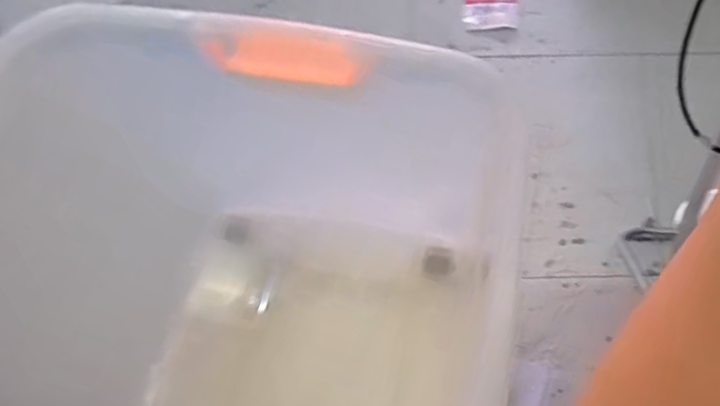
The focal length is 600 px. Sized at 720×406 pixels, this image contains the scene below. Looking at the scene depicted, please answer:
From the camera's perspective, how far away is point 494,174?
1.12 m

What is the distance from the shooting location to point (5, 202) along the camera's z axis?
135.6cm

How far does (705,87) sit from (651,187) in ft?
0.95

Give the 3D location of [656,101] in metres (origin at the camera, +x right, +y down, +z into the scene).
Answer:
(0.583, -0.201, 1.109)

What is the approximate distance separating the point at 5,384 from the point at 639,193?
124.9 cm

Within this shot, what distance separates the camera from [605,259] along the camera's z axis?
1.05 metres

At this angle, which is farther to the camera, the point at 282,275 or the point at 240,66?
the point at 282,275

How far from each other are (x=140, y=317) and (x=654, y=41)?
4.016ft

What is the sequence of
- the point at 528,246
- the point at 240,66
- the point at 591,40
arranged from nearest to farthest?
the point at 240,66 → the point at 528,246 → the point at 591,40

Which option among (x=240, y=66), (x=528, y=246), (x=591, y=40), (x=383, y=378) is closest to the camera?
(x=240, y=66)

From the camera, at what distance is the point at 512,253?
1.07 meters

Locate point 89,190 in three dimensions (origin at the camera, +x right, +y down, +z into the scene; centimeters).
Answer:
(-55.0, -1.9, 140.9)

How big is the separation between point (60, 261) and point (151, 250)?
0.17 meters

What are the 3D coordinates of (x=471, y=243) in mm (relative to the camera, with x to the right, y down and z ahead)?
(208, 75, 1080)

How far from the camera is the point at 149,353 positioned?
1.38 metres

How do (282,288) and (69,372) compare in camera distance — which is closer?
(282,288)

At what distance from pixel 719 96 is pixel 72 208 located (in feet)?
4.51

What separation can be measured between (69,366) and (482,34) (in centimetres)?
106.8

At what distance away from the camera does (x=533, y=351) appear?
100.6 centimetres

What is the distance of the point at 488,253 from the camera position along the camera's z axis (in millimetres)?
1073

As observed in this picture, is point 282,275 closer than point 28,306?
Yes

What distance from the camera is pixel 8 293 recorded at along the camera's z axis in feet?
4.32

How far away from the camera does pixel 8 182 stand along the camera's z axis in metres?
1.36
